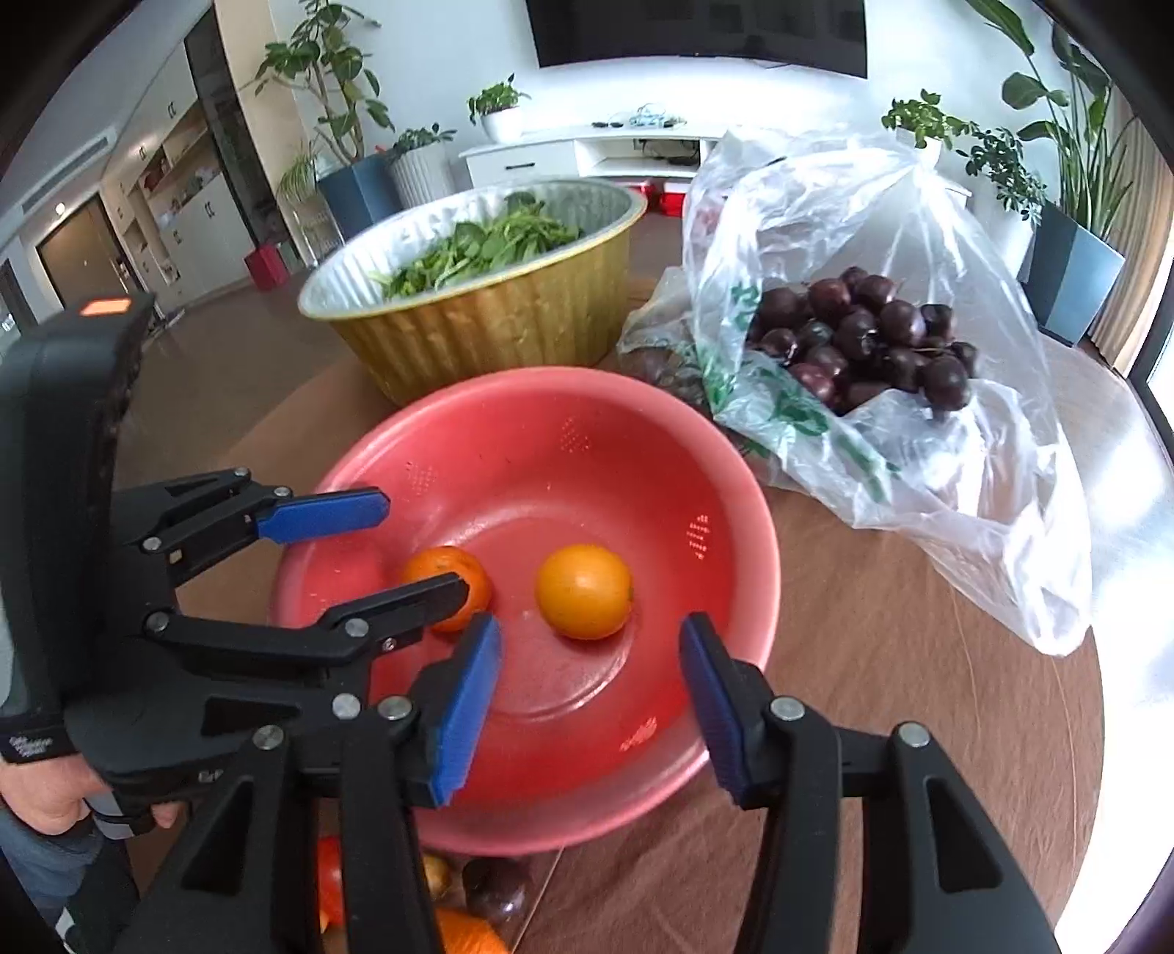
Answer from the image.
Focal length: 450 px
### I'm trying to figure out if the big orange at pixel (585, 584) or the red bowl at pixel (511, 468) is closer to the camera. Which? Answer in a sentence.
Comparing how far the big orange at pixel (585, 584) and the red bowl at pixel (511, 468) are from the camera, the nearer is the big orange.

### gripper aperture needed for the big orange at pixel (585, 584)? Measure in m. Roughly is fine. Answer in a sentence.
Edge to edge, the big orange at pixel (585, 584) spans 0.04 m.

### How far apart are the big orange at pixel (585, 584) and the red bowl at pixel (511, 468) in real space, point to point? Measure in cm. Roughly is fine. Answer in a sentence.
Taking depth into account, the big orange at pixel (585, 584) and the red bowl at pixel (511, 468) are 9 cm apart.

